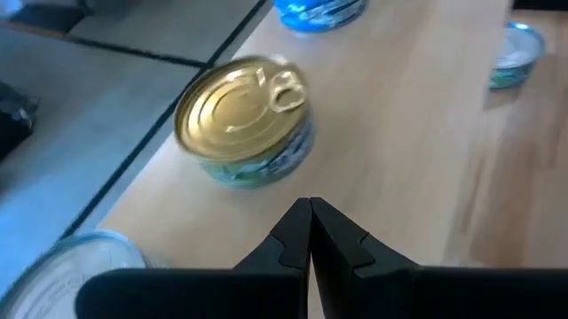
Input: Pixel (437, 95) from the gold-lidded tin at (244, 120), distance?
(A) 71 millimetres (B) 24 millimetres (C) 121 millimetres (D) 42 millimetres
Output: (C) 121 millimetres
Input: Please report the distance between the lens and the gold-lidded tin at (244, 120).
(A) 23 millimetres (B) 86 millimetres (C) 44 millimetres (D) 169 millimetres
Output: (D) 169 millimetres
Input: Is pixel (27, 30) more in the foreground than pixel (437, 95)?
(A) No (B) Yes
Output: (A) No
